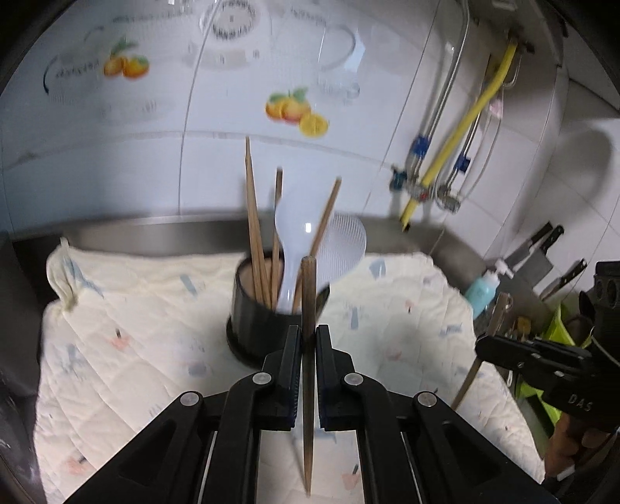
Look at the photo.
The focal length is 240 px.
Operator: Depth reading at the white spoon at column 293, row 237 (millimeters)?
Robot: 279 millimetres.
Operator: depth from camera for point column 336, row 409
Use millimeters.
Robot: 70 millimetres.
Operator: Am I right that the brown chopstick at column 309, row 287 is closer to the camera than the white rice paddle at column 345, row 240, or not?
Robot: Yes.
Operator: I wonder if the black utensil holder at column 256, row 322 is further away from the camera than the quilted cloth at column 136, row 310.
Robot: No.
